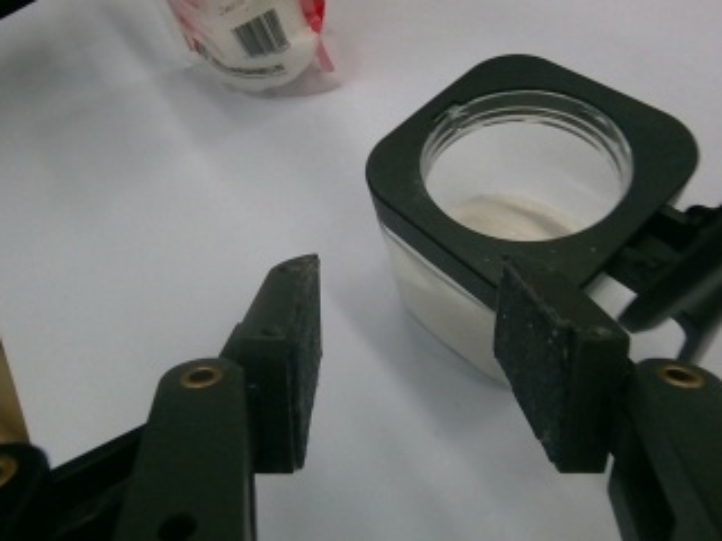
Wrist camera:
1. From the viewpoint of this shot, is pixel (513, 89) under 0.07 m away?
No
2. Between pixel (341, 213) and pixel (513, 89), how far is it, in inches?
My estimate is 4.5 in.
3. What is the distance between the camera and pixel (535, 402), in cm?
I'd say 8.4 cm.
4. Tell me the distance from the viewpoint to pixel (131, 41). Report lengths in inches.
Pixel (131, 41) sits about 14.4 in away.
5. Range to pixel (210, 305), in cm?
It's 23.5 cm away.
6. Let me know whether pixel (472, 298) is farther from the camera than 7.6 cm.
Yes
